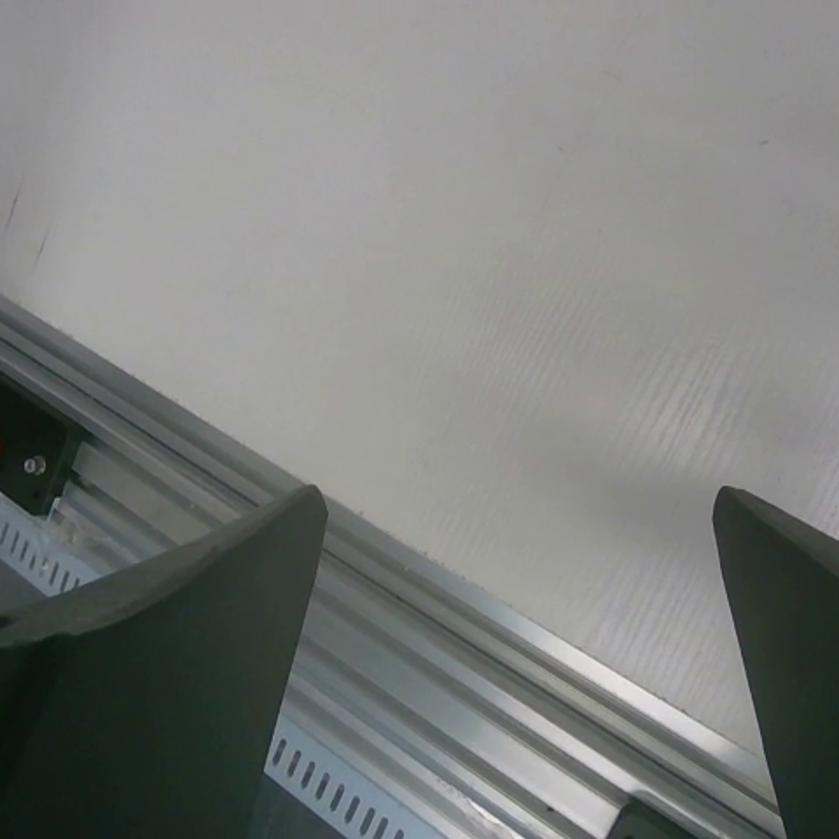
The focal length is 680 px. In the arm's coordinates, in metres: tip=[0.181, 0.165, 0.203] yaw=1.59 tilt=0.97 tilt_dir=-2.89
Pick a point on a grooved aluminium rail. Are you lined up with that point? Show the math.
Grooved aluminium rail: pixel (465, 724)
Spot straight below the gripper: (646, 484)
Offset right in the picture ≈ -0.097 m
Offset up in the picture ≈ -0.127 m
Picture right, in the arm's axes = (cos(yaw), sin(yaw)) = (cos(1.59), sin(1.59)) = (-0.019, 1.000)
Picture up, in the arm's axes = (-sin(yaw), cos(yaw)) = (-1.000, -0.019)
Move = offset right × picture right + offset up × picture up = -0.097 × (-0.019, 1.000) + (-0.127) × (-1.000, -0.019) = (0.129, -0.095) m
Target = tip + move = (0.181, 0.165) + (0.129, -0.095) = (0.310, 0.070) m
Length of the move = √(0.129² + (-0.095)²) = 0.160 m
Lined up (within 0.02 m)? 0.160 ≥ 0.02, so no
